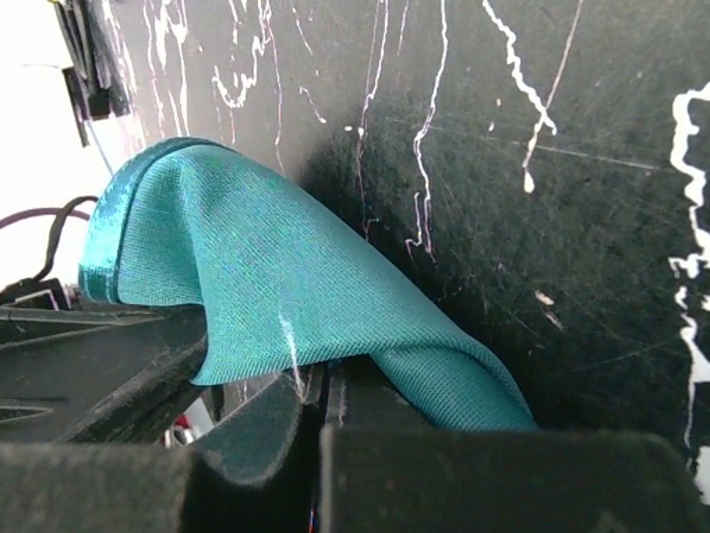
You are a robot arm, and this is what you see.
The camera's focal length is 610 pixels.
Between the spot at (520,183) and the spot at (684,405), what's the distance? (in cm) They're about 3.6 cm apart.
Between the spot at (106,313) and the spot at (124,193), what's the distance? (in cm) They're about 2.8 cm apart.
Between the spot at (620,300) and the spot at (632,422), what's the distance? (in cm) They're about 1.8 cm apart.
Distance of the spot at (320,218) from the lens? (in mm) Estimated at 125 mm.
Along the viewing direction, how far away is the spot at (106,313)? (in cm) Estimated at 14.0 cm.
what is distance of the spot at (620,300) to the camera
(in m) Maybe 0.078 m.
